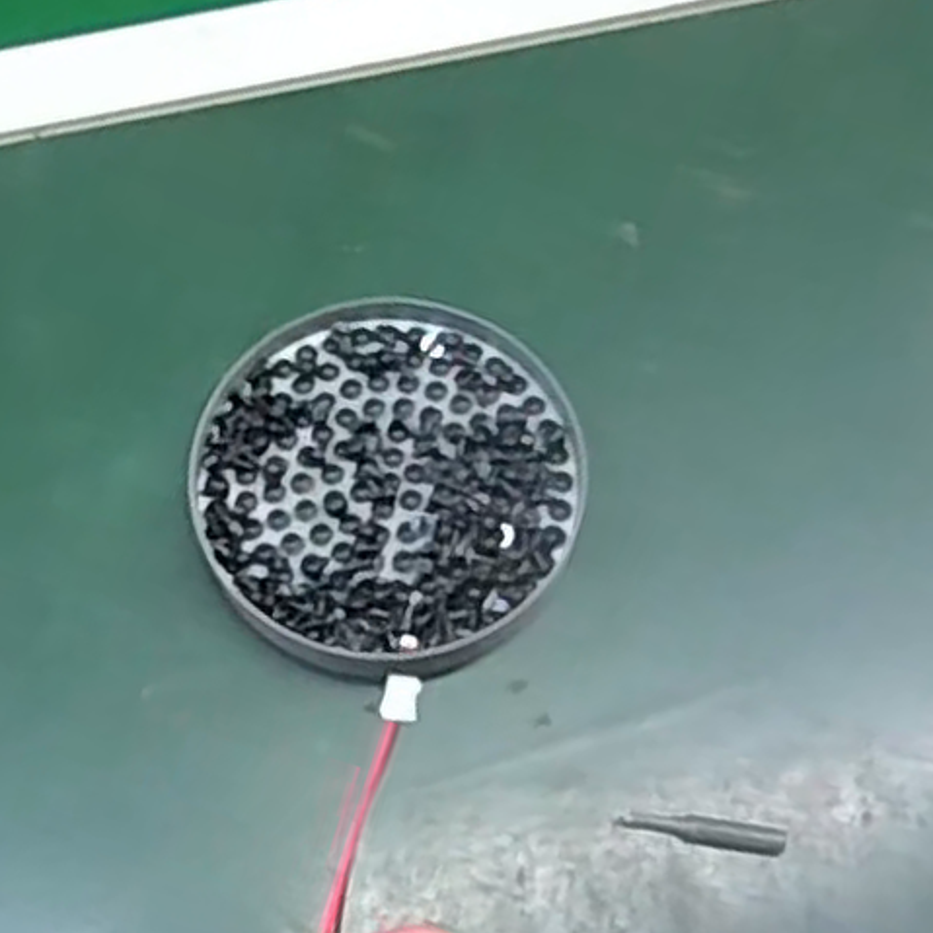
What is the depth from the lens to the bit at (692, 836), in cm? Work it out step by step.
Edges: (616, 819), (785, 844)
Real size across the line of sight: about 4.6 cm
Apparent size = sqrt((785 - 616)^2 + (844 - 819)^2) = 171 px
Focal length: about 1300 px
Depth = focal length * real size / apparent size = 1300 * 4.6 / 171 = 35.0 cm
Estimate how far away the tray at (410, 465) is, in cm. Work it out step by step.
Edges: (185, 488), (587, 488)
Real size across the line of sight: about 12.0 cm
Apparent size = 587 - 185 = 402 px
Depth = focal length * real size / apparent size = 1300 * 12.0 / 402 = 38.8 cm
